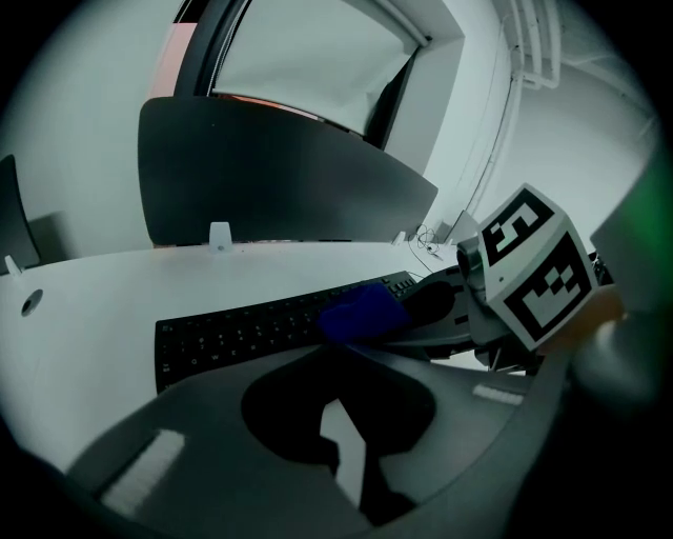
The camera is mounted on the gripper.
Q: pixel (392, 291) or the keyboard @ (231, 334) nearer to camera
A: The keyboard @ (231, 334).
